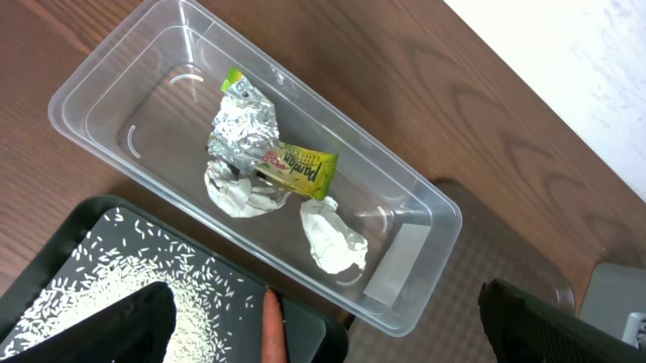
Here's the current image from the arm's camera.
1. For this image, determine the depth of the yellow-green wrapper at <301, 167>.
32.2 cm, roughly.
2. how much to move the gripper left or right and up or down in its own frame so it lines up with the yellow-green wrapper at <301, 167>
It's 2.3 cm to the left and 5.7 cm down in the gripper's frame.
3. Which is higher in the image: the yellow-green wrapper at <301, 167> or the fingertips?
In the image, the yellow-green wrapper at <301, 167> appears higher than the fingertips.
